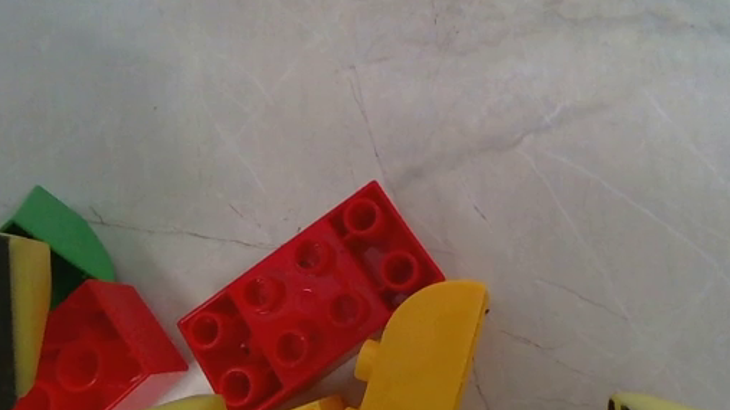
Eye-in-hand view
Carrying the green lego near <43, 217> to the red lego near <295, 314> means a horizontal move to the right in the frame.
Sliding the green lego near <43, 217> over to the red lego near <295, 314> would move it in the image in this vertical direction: down.
